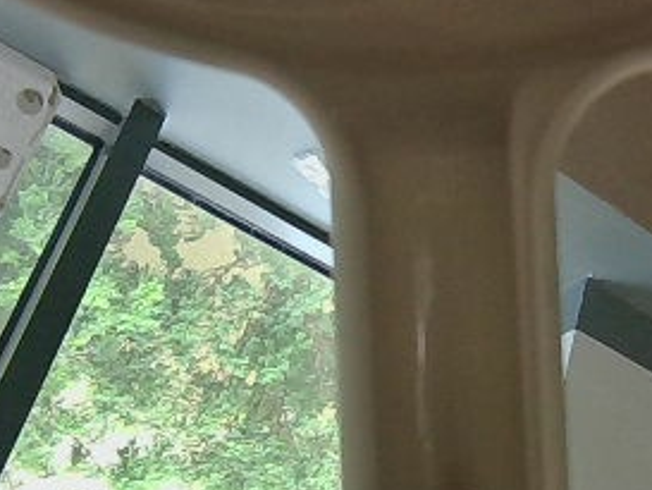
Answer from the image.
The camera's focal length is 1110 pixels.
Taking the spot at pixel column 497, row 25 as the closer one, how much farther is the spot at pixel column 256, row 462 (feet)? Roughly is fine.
roughly 6 feet
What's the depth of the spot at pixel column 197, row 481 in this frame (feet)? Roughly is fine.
roughly 6 feet
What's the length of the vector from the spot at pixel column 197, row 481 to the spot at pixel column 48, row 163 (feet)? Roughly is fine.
roughly 2 feet
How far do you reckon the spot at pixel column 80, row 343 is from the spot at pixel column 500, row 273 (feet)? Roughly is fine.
roughly 6 feet
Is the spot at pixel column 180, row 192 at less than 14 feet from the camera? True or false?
true
